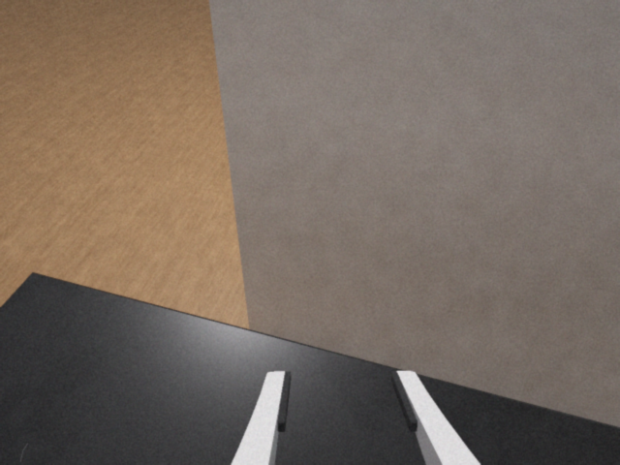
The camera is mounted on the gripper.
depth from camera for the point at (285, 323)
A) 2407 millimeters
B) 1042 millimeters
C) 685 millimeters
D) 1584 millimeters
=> B) 1042 millimeters
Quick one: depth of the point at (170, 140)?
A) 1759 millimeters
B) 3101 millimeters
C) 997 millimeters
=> A) 1759 millimeters
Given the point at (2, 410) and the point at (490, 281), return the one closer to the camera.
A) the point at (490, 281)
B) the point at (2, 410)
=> B) the point at (2, 410)
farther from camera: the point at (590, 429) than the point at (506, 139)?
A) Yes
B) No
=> B) No
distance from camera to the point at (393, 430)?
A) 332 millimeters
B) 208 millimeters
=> B) 208 millimeters
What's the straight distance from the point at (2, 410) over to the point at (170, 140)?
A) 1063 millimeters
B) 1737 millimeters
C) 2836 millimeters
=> B) 1737 millimeters
